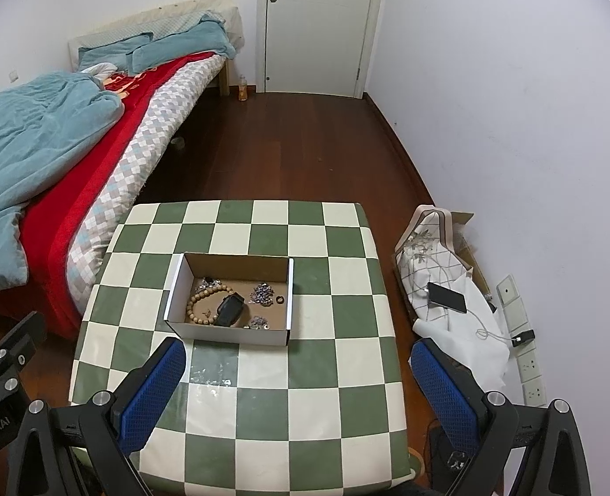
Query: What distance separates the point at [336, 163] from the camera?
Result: 147.9 cm
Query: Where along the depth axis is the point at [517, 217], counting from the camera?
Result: 68.3 cm
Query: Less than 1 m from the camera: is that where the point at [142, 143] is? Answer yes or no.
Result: yes
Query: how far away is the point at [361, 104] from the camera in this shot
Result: 211.1 cm
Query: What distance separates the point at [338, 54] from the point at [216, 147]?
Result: 132.7 cm
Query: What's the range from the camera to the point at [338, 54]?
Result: 183.4 cm
